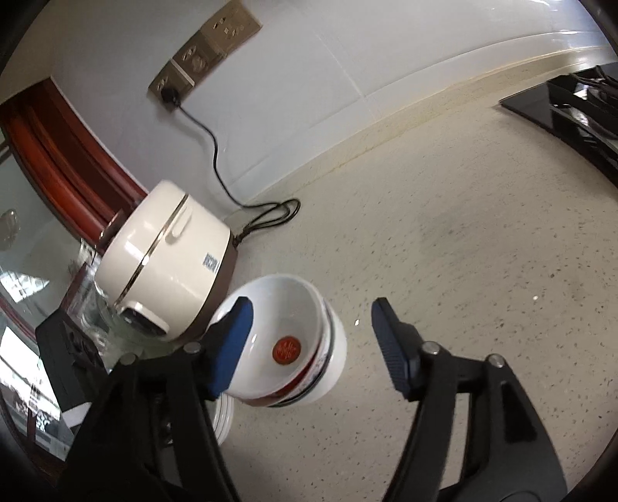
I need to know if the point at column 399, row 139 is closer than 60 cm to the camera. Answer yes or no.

yes

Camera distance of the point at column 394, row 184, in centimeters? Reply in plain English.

The point at column 394, row 184 is at a depth of 31 cm.

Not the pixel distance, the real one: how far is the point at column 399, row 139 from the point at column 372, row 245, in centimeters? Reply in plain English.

Straight-line distance, the point at column 399, row 139 to the point at column 372, row 245: 23 cm.

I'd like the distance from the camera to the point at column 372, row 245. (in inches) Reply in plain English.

The range from the camera to the point at column 372, row 245 is 11 in.

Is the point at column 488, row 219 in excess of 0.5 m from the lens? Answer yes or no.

no

